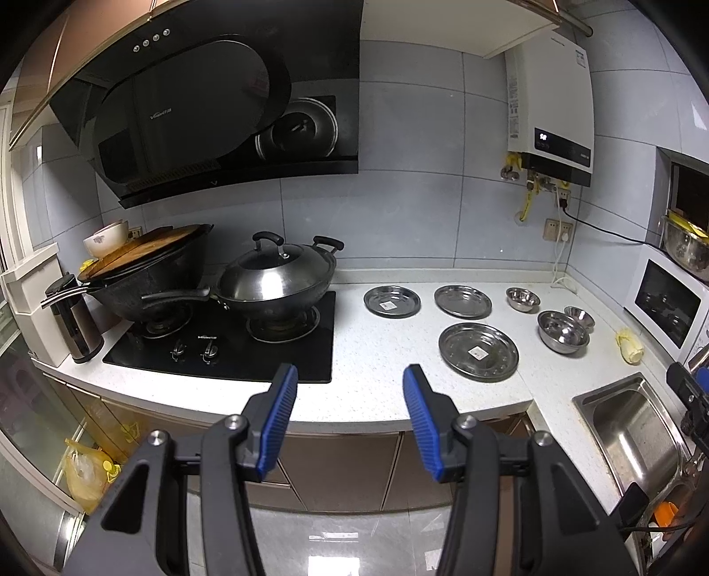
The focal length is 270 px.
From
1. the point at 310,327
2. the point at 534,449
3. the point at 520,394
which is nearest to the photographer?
the point at 534,449

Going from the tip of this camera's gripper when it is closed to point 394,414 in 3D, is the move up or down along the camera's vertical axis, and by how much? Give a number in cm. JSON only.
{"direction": "down", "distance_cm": 18.4}

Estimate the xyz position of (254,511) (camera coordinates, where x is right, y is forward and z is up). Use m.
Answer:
(-0.429, 0.869, -0.937)

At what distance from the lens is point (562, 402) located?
17.32 inches

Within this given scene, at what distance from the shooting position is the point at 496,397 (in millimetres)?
487

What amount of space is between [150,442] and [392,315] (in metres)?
0.717

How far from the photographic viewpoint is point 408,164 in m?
0.758

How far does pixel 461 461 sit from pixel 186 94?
2.163ft

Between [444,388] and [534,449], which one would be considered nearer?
[534,449]

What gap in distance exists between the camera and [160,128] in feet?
1.291

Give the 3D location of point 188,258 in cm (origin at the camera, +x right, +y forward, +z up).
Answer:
(-40.7, 58.9, 9.9)

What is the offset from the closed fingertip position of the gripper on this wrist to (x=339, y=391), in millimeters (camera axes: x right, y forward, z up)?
(-26, 399, -153)

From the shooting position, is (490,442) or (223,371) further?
(223,371)

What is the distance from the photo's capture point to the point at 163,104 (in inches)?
14.10

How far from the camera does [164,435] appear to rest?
0.211ft

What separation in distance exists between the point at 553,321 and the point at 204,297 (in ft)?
3.036

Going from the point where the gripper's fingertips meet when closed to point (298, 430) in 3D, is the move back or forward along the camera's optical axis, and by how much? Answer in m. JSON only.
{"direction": "forward", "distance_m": 0.349}

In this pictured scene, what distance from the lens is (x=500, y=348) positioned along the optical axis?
613 millimetres

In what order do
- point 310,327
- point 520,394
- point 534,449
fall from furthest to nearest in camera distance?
1. point 310,327
2. point 520,394
3. point 534,449

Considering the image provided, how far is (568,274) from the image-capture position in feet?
3.033

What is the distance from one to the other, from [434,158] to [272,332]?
703 mm

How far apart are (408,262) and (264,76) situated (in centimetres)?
72.3

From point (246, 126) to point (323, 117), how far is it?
0.281 m

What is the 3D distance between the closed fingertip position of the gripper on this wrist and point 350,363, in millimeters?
483

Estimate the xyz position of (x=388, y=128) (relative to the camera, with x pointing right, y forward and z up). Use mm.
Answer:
(110, 703, 511)

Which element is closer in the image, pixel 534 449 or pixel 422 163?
pixel 534 449

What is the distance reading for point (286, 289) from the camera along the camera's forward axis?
1.848 feet
